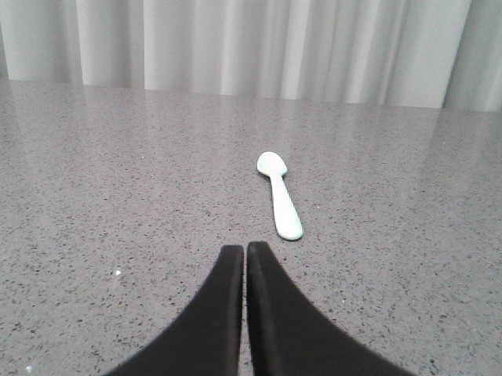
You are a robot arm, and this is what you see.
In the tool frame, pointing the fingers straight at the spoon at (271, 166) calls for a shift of 38 millimeters right and 81 millimeters down.
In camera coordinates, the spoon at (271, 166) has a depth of 432 millimeters.
